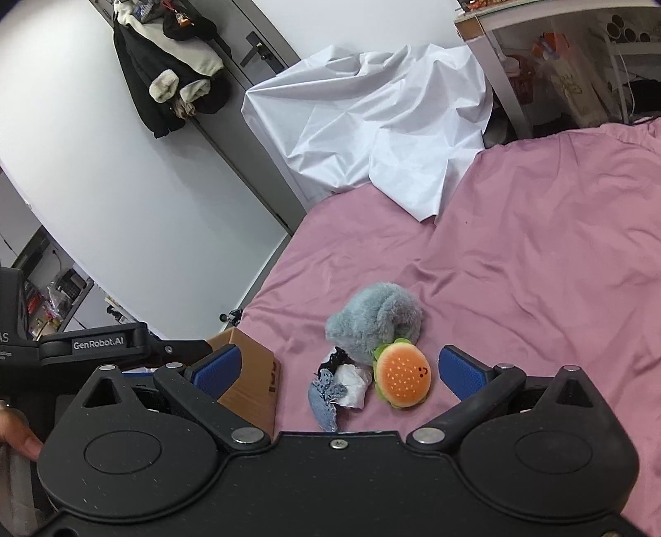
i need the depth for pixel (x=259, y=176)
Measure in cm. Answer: In this image, the depth of pixel (x=259, y=176) is roughly 158.0 cm.
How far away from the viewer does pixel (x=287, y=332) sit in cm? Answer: The range from the camera to pixel (x=287, y=332) is 46.1 cm.
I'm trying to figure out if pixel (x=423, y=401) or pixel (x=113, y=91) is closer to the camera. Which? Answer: Comparing pixel (x=423, y=401) and pixel (x=113, y=91), the smaller distance from the camera belongs to pixel (x=423, y=401).
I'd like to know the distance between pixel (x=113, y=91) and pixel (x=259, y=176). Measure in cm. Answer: distance from pixel (x=113, y=91) to pixel (x=259, y=176) is roughly 96.2 cm
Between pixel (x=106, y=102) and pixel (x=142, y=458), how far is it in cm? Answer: Measured in 3D, the distance from pixel (x=142, y=458) to pixel (x=106, y=102) is 169.6 cm.
